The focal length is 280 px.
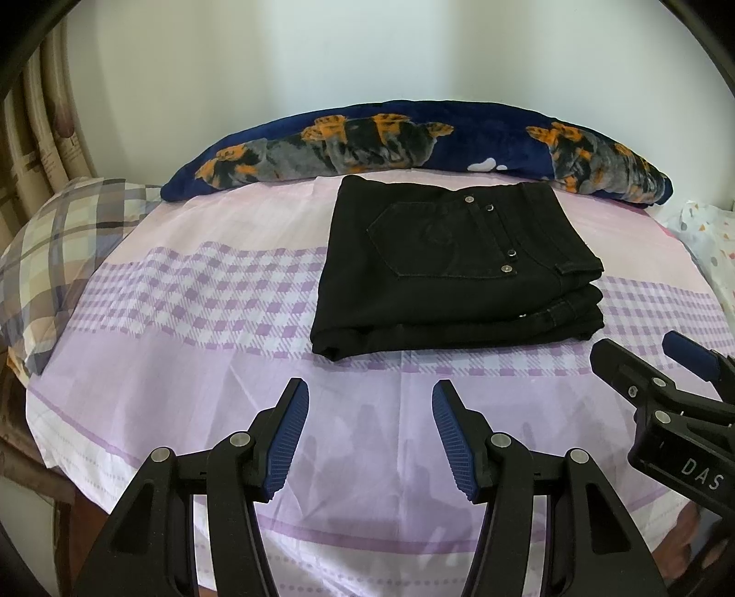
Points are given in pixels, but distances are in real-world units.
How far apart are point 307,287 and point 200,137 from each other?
0.569 meters

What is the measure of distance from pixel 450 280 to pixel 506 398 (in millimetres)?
103

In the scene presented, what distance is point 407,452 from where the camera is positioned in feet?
0.554

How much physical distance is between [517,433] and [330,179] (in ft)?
1.398

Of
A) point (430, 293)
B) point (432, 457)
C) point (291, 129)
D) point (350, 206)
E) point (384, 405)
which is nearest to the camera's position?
point (432, 457)

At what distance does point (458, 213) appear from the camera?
11.02 inches

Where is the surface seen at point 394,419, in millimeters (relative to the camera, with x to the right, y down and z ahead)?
(17, 75, 184)

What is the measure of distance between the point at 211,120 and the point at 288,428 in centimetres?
69.5

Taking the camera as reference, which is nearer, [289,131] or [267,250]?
[267,250]

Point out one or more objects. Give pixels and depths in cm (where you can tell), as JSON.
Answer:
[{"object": "plaid pillow", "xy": [60, 248]}, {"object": "dark blue blanket", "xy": [414, 138], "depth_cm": 38.2}, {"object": "black pants", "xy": [455, 267], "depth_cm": 23.7}, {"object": "bed", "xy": [184, 404], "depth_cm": 18.7}]

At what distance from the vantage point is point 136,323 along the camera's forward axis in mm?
250

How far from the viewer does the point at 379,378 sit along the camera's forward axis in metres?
0.206

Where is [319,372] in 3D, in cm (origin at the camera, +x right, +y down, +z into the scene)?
(-3.8, 4.7, 21.0)

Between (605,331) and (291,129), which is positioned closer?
(605,331)

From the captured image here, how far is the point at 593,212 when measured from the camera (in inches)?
14.77

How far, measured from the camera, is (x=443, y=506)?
14.4 centimetres

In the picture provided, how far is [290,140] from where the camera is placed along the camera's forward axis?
0.392m

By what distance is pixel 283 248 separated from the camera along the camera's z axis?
0.316m
